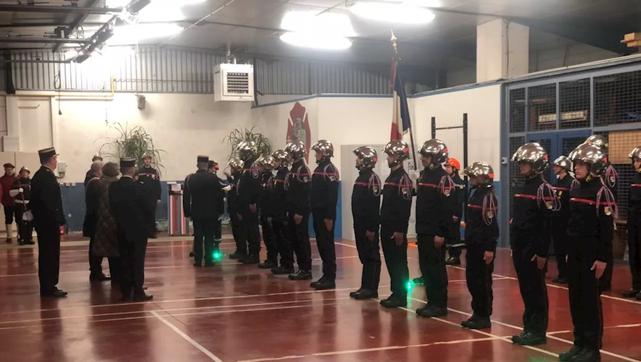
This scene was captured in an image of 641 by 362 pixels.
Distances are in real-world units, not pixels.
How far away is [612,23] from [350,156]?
6.11 metres

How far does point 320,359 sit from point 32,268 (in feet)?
25.5

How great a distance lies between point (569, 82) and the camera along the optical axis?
43.0 ft

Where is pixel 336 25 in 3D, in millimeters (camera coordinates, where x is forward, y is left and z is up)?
(15609, -344, 3280)

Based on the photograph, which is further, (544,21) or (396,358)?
(544,21)

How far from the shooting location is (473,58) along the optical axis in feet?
60.0

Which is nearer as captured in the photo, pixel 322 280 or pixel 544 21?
pixel 322 280

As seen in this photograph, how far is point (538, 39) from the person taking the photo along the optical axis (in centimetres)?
1675

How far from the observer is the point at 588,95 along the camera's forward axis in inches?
502

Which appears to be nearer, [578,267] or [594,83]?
[578,267]

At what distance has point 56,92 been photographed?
1883 cm

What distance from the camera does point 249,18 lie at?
15.2m

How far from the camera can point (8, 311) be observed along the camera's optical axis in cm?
882

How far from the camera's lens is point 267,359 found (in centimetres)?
649

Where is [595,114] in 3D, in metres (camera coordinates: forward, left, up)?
(12.54, -4.67, 1.12)

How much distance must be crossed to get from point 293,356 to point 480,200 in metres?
2.51

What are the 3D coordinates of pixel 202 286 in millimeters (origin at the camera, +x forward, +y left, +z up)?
(10438, 1673, -1486)

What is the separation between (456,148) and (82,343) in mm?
10447

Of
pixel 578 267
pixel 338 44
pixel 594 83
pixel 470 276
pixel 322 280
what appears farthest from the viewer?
pixel 338 44

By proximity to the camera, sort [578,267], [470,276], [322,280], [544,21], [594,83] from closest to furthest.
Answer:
[578,267]
[470,276]
[322,280]
[594,83]
[544,21]

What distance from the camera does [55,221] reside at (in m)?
9.62

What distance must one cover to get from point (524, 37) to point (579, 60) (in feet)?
9.01

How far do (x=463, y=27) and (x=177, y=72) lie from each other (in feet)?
26.8
